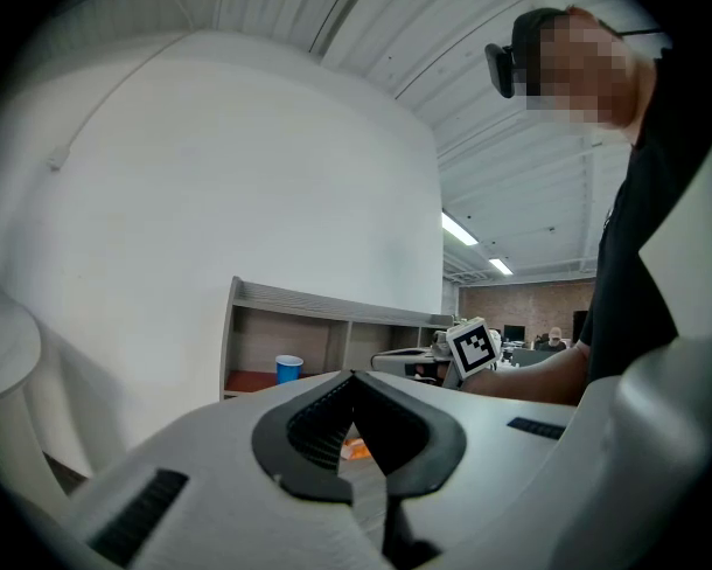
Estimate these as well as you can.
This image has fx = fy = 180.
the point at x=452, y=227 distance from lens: 78 in
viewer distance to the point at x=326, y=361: 22 in
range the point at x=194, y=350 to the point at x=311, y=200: 24 in
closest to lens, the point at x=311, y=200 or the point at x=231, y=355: the point at x=231, y=355
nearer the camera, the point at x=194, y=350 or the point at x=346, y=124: the point at x=194, y=350
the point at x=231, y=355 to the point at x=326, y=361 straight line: 12 in
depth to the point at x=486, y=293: 186 in
